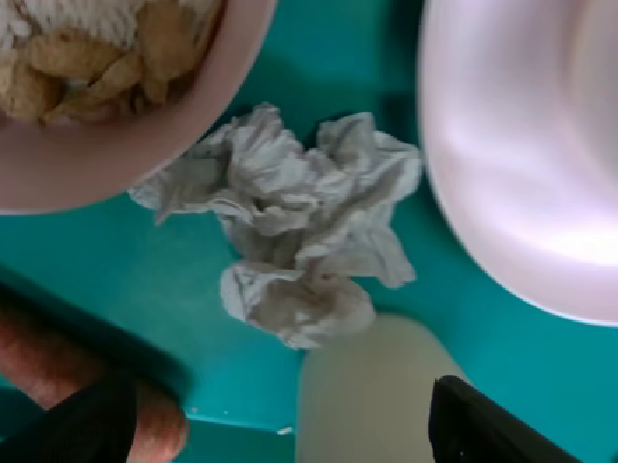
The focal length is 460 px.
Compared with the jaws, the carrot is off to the left.
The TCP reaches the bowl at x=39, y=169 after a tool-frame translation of 6 centimeters to the left, 4 centimeters up and 3 centimeters forward.
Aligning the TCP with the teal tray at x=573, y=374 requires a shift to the right.
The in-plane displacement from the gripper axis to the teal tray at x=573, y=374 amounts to 13 centimeters to the right and 7 centimeters down.
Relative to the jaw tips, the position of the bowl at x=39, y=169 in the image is higher.
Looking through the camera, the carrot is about 15 centimeters away.
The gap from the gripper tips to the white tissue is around 5 centimeters.
